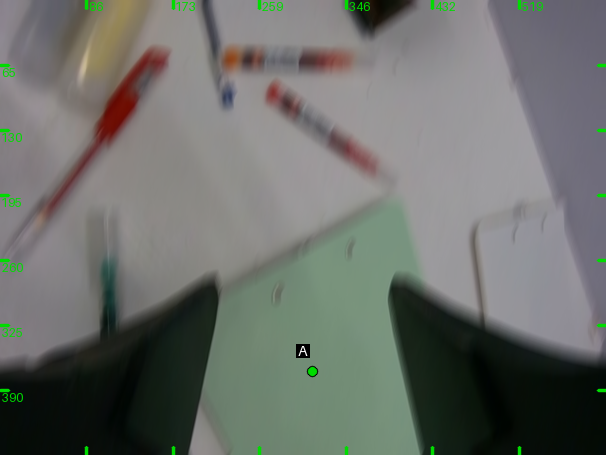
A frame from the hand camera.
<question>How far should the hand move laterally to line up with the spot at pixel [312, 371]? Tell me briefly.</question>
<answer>From here, 0.2 inches right.</answer>
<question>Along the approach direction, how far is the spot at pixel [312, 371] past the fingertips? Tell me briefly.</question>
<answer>1.0 inches or so.</answer>
